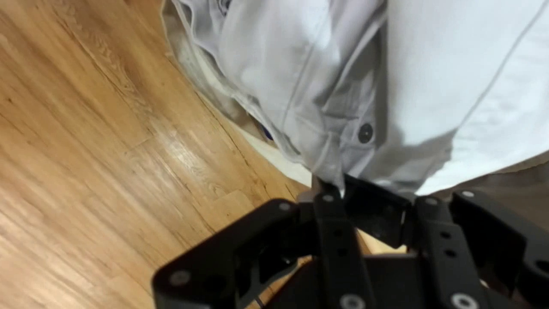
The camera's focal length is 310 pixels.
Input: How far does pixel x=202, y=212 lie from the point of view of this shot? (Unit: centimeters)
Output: 122.4 centimeters.
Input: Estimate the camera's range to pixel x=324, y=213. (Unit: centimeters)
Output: 11.2 centimeters.
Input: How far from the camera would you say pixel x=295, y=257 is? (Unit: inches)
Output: 4.9 inches.
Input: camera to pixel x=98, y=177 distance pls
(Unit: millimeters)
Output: 1126 millimeters.
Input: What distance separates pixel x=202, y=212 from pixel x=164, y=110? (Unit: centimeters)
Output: 43.0 centimeters.
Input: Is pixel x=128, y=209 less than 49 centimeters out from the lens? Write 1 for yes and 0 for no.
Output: 0
